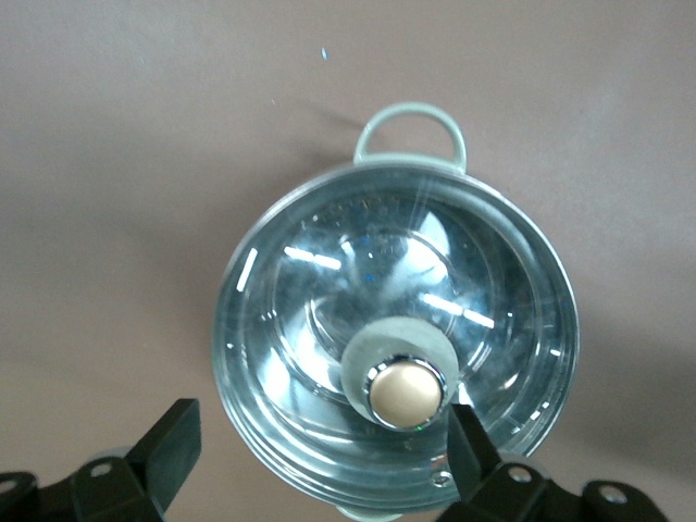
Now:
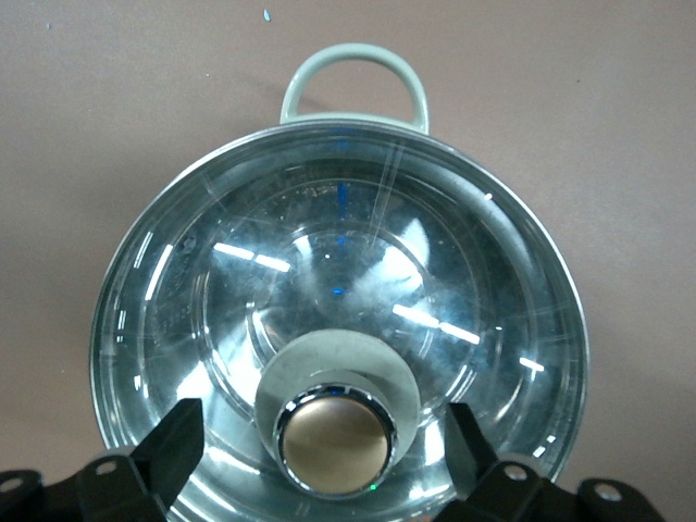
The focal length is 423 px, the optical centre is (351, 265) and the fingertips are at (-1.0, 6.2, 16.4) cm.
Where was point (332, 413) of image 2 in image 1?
[404, 374]
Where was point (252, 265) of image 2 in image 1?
[314, 262]
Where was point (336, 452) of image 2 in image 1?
[407, 400]
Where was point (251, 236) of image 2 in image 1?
[311, 241]
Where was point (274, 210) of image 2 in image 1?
[331, 218]
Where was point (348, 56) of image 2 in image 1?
[408, 114]
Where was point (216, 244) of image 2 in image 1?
[285, 247]
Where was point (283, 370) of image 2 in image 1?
[362, 345]
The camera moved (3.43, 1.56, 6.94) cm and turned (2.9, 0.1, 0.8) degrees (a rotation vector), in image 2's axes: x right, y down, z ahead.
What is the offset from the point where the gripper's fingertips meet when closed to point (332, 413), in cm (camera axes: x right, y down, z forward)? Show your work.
Match in image 1: (404, 374)
Lens distortion: small
Without the rotation = (404, 374) rotated by (-2.9, -0.1, -0.8) degrees = (406, 396)
Parallax in x = 406 − 332 = 74 px
Pixels from centre = 406 − 351 = 55 px
Depth = (focal length × move right − pixels from centre × move ahead) / parallax = (423 × 3.43 − 55 × 6.94) / 74 = (1450.89 − 381.7) / 74 = 1069.19 / 74 = 14.4 cm
Right of the camera = (x − centre x) × depth / focal length = (332 − 351) × 14.4 / 423 = -0.6 cm
Down from the camera = (y − centre y) × depth / focal length = (413 − 265) × 14.4 / 423 = 5.0 cm
Offset = (right, down, depth) − fingertips = (-0.6, 5.0, 14.4) − (-1.0, 6.2, 16.4) = (0.4, -1.2, -2.0) cm
Is that point where the fingertips would close? maybe
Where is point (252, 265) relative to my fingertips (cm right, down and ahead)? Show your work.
Match in image 1: (314, 262)
Lens distortion: small
Without the rotation = (314, 262) rotated by (-2.9, -0.1, -0.8) degrees = (313, 284)
Parallax in x = 313 − 252 = 61 px
Pixels from centre = 313 − 351 = -38 px
Depth = (focal length × move right − pixels from centre × move ahead) / parallax = (423 × 3.43 − (-38) × 6.94) / 61 = (1450.89 − (-263.72)) / 61 = 1714.61 / 61 = 28.1 cm
Right of the camera = (x − centre x) × depth / focal length = (252 − 351) × 28.1 / 423 = -6.6 cm
Down from the camera = (y − centre y) × depth / focal length = (265 − 265) × 28.1 / 423 = 0.0 cm
Offset = (right, down, depth) − fingertips = (-6.6, 0.0, 28.1) − (-1.0, 6.2, 16.4) = (-5.6, -6.2, 11.7) cm
Is that point where the fingertips would close? no
